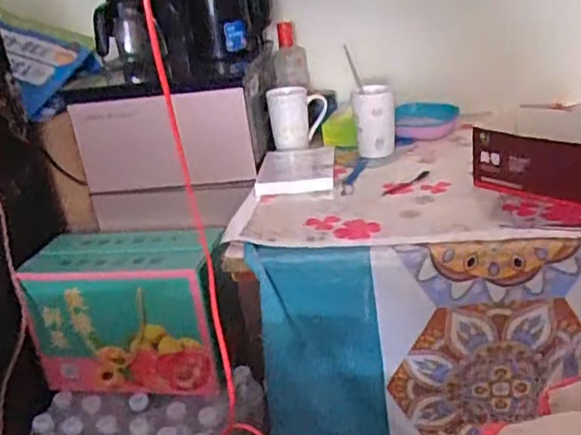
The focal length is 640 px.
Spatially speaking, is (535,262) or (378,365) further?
(378,365)

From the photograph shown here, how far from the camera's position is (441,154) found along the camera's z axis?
1.143 metres

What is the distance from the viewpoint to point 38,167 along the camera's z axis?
110.1 centimetres

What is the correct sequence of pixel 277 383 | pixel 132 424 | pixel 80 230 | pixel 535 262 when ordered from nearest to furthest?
pixel 535 262 → pixel 277 383 → pixel 132 424 → pixel 80 230

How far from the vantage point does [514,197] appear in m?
0.897

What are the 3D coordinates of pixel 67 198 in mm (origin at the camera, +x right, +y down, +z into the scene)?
(-391, -33, 1145)

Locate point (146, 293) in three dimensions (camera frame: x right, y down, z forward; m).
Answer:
(-0.222, 0.117, 1.004)

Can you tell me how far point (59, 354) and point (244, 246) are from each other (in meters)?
0.442

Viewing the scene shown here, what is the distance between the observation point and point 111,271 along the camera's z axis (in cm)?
100.1

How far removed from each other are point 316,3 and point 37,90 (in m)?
0.535

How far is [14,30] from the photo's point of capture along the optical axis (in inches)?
48.99

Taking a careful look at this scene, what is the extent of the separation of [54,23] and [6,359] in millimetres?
665

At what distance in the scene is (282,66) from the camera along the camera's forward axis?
1.236m

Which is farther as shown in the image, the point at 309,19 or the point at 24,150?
the point at 309,19

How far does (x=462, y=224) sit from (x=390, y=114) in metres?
0.314

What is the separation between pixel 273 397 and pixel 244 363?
0.216m

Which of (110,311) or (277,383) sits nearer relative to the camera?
(277,383)

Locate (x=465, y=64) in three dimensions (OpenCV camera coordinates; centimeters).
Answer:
(37.6, -32.8, 136.6)

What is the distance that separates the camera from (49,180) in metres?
1.118

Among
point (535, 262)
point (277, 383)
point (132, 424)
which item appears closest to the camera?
point (535, 262)

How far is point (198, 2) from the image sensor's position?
1.136m

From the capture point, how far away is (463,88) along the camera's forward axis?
4.685 ft

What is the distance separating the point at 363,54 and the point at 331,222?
1.808ft
